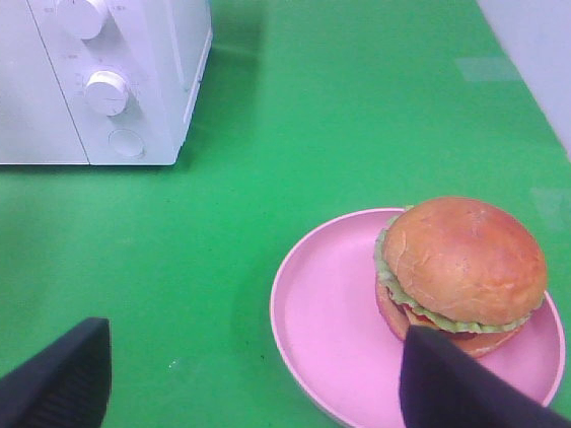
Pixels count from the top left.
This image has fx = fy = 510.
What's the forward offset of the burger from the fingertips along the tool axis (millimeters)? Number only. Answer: 188
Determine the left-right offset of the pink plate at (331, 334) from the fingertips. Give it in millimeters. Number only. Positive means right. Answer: 59
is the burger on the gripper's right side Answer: yes
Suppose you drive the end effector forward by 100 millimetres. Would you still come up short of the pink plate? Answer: yes
